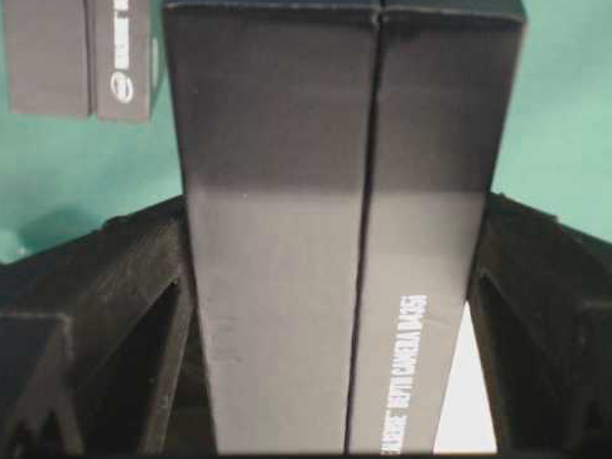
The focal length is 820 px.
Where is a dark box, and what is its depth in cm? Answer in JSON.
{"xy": [346, 17], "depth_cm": 10.5}
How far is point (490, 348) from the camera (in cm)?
13.4
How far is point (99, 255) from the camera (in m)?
0.12
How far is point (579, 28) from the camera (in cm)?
40.2
